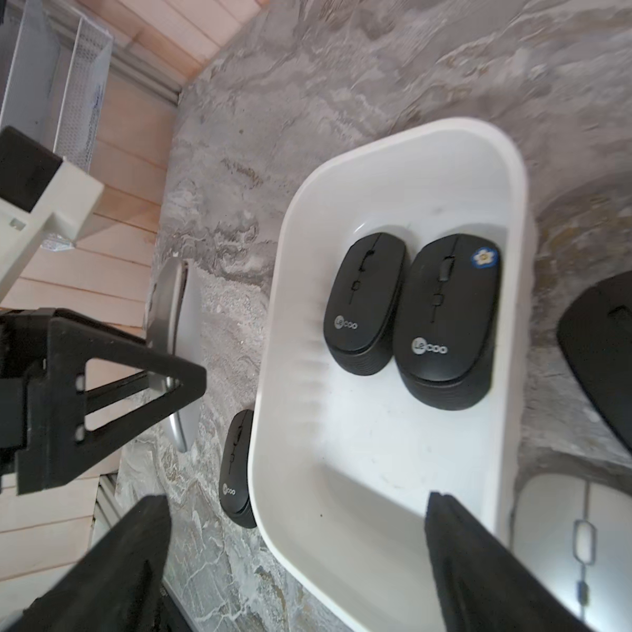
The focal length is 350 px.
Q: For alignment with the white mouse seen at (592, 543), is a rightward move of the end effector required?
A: yes
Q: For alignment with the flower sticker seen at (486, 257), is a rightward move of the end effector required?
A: yes
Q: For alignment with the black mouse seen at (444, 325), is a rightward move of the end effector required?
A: yes
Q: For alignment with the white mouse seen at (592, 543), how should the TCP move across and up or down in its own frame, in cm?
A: right: 12.4 cm, down: 6.2 cm
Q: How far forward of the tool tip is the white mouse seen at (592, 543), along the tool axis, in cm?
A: about 3.2 cm
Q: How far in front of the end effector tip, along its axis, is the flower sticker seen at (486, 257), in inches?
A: about 5.1 in
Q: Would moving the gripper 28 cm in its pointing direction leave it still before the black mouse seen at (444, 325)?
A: no
